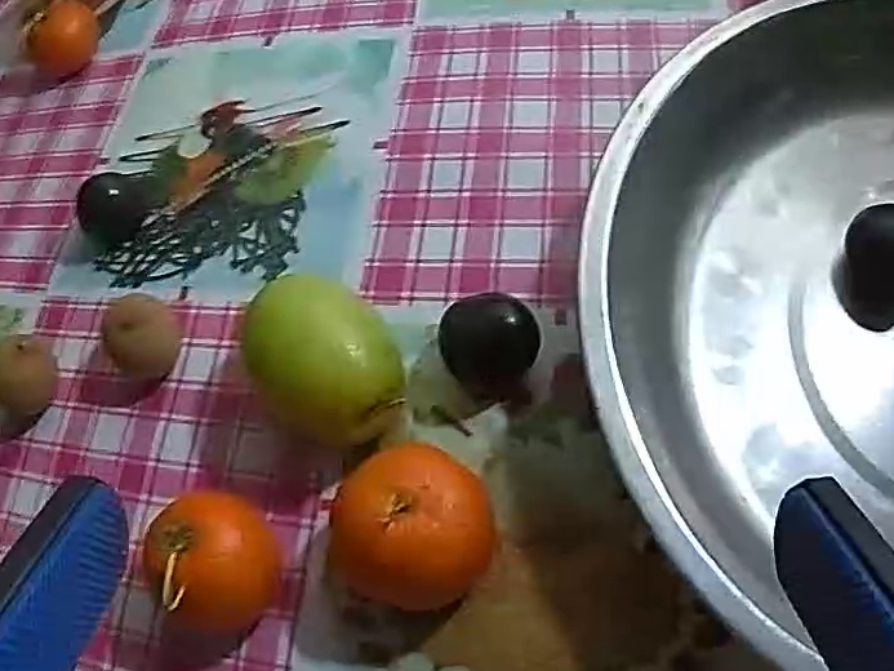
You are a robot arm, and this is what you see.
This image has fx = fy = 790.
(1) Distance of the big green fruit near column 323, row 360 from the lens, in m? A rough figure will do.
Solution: 0.19 meters.
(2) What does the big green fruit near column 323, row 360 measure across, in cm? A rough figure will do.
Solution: 5 centimeters.
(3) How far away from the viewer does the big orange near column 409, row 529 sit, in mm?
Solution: 167 millimeters.
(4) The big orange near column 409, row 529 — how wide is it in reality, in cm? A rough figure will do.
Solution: 4 centimeters.
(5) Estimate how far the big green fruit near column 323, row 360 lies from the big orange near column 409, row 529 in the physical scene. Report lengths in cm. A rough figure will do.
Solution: 5 centimeters.
